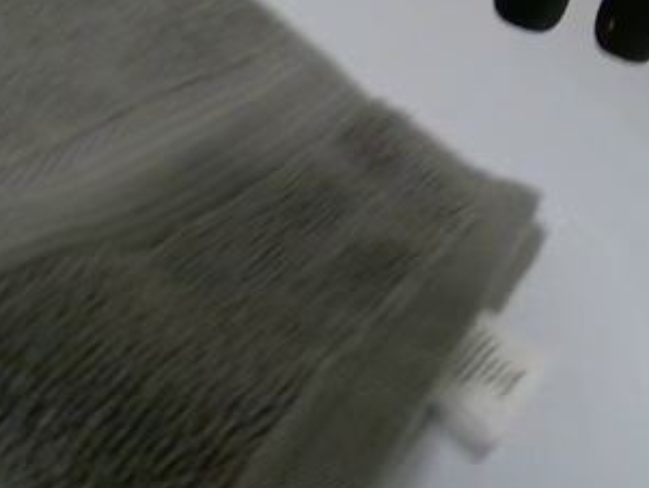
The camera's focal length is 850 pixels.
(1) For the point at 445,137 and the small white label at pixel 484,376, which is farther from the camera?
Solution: point at 445,137
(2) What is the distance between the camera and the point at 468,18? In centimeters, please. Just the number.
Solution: 49.3
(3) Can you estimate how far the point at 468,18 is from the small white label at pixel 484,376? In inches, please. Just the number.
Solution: 9.6
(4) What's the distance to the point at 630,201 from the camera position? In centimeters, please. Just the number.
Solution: 43.8
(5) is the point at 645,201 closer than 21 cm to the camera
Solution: No
